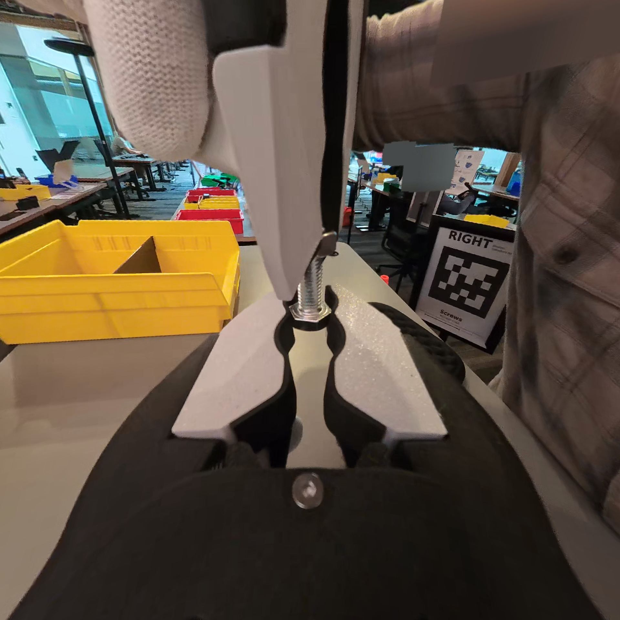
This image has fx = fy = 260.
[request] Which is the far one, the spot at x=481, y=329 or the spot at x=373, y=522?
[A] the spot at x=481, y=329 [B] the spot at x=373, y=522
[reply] A
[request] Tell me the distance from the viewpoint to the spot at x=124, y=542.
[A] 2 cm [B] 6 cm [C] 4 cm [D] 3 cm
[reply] C
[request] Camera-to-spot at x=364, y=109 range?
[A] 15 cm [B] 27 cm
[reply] B
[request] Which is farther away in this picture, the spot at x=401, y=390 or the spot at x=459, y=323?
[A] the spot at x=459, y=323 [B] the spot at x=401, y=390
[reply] A
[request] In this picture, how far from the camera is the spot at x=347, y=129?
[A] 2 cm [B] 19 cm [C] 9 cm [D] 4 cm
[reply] C
